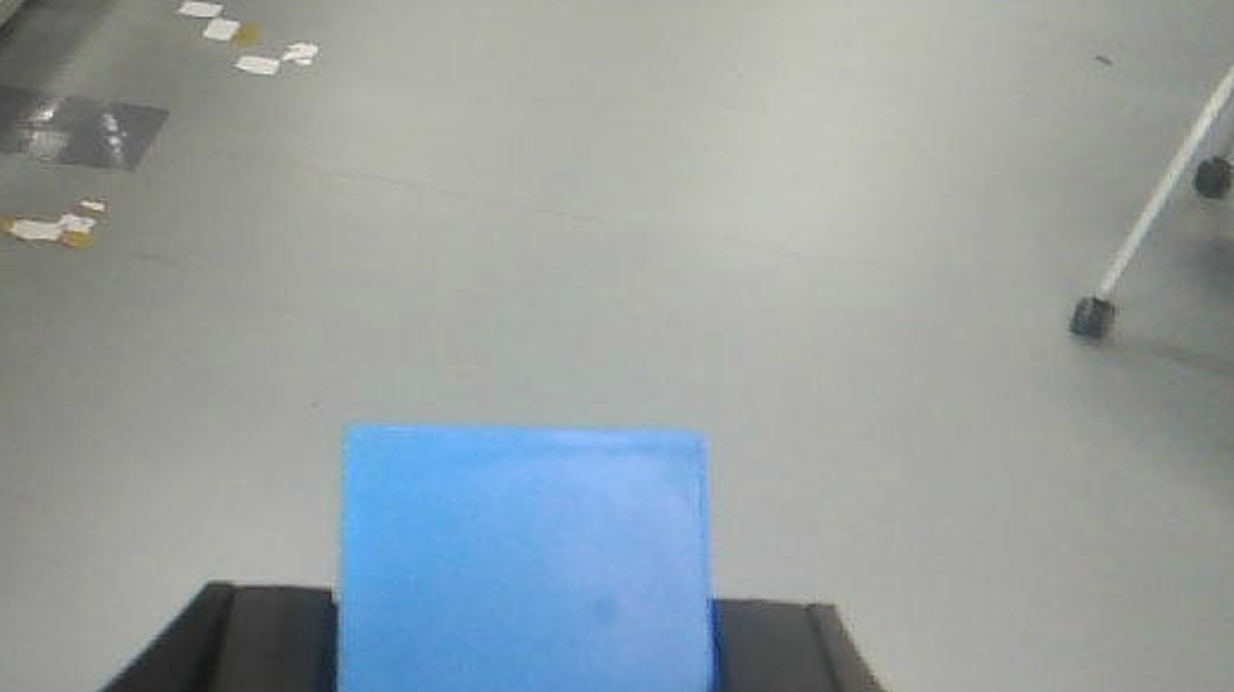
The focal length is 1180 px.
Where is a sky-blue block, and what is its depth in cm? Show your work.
Position in the image: (526, 640)
Edges: (342, 616), (710, 616)
Apparent span = 710 - 342 = 368 px
Real span: about 3.8 cm
Depth = focal length * real span / apparent span = 1180 * 3.8 / 368 = 12.2 cm
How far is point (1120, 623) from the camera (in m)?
1.328
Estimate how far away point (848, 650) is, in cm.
13.2
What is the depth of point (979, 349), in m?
1.626
